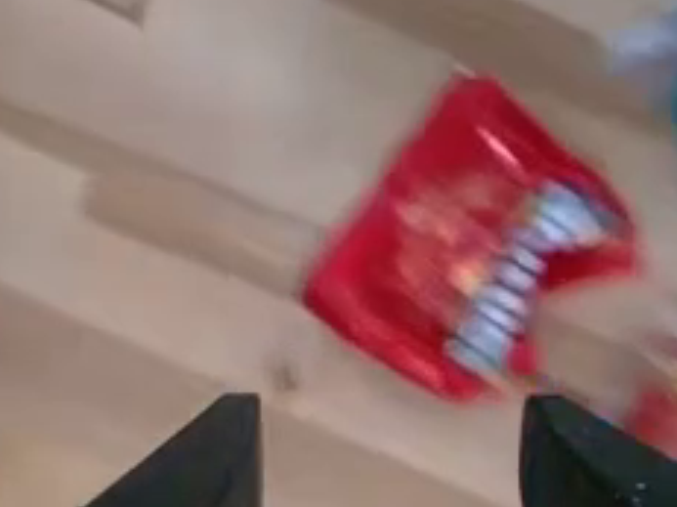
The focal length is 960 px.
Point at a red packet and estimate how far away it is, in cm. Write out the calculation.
Position in the image: (464, 238)
Edge pixels: (380, 358), (568, 149)
Span in pixels = sqrt((568 - 380)**2 + (358 - 149)**2) = 281 px
True span ~ 7.4 cm
Distance = focal length * true span / span in pixels = 960 * 7.4 / 281 = 25.3 cm
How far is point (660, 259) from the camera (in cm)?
25.3
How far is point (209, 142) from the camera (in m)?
0.26
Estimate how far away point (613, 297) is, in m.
0.26
